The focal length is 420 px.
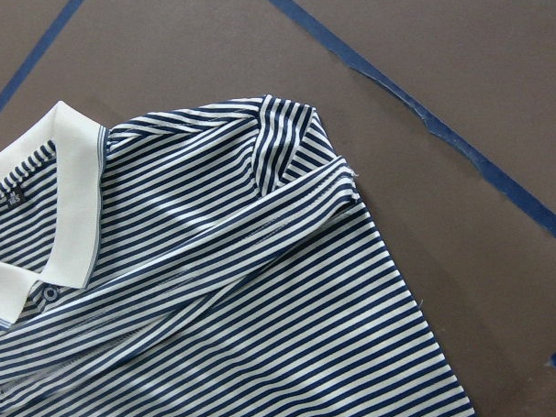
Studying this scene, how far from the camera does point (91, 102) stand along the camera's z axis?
1.023 ft

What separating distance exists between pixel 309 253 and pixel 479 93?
0.140 m

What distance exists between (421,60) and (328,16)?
0.066 metres

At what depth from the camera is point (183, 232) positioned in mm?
285

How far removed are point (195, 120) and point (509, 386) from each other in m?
0.253

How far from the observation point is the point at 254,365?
10.63 inches

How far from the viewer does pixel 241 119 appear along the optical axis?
0.277m

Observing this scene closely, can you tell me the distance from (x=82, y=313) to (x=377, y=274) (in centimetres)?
20.1

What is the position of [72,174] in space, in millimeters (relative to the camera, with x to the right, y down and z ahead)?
(-147, -24, 302)

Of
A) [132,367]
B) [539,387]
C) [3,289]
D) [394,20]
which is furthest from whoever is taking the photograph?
[3,289]

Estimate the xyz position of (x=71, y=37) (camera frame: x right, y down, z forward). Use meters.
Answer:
(-0.155, -0.129, 0.317)

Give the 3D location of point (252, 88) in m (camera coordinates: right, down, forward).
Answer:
(-0.017, -0.081, 0.285)

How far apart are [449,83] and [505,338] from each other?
0.503ft

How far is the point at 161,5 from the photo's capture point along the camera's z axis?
11.86 inches

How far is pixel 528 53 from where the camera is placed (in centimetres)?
24.7

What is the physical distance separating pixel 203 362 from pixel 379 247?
137 millimetres

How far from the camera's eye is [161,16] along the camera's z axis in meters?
0.301

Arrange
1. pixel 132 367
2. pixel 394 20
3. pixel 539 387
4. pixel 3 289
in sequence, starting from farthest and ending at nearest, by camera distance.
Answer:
pixel 3 289 > pixel 132 367 > pixel 394 20 > pixel 539 387

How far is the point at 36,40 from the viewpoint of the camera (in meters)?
0.324

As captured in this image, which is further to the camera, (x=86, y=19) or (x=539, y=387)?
(x=86, y=19)

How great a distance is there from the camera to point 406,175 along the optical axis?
260mm

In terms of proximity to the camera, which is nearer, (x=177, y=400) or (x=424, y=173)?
(x=424, y=173)
